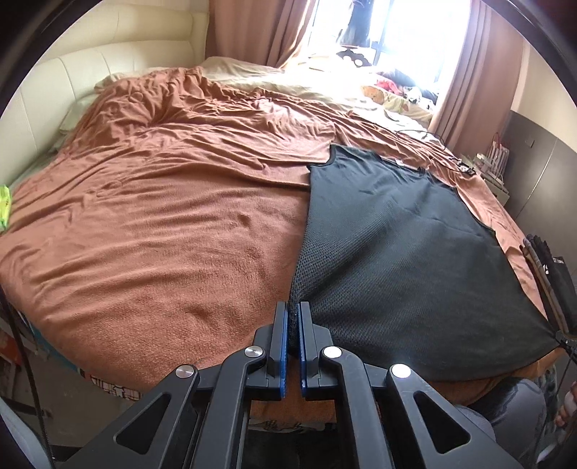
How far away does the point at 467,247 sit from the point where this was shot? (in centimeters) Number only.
30.6

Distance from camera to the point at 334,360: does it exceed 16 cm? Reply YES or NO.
NO.

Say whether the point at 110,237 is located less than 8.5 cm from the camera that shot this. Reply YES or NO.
NO.

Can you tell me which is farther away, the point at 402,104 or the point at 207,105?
point at 402,104

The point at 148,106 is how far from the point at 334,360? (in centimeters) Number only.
76.7

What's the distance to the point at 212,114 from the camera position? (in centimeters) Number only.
56.0

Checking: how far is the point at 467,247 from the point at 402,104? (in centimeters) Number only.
149.7

